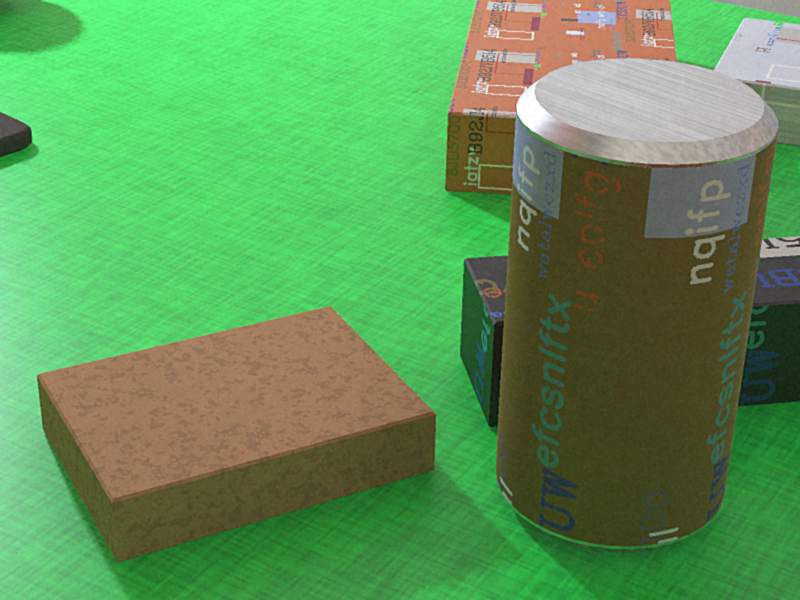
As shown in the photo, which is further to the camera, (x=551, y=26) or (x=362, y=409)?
(x=551, y=26)

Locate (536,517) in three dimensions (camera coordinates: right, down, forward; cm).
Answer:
(3.8, 6.0, 42.1)

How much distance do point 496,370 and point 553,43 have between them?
0.263 meters

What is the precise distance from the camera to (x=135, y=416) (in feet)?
1.432

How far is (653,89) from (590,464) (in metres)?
0.100

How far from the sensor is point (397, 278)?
0.559 meters

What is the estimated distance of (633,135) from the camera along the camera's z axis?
364mm

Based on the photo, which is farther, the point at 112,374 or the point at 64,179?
the point at 64,179

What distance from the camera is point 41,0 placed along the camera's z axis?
837 millimetres

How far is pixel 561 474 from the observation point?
0.409 m

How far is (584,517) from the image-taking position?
412 millimetres

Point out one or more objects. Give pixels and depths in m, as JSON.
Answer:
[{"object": "can", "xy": [629, 297], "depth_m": 0.377}]

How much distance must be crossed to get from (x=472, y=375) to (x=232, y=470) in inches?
4.12

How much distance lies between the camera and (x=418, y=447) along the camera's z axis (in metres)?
0.444

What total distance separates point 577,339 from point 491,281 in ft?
0.303

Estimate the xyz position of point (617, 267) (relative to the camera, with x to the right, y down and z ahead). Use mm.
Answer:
(53, -8, 374)

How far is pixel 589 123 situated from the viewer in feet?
1.216

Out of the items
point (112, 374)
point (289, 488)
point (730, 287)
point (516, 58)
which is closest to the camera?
point (730, 287)
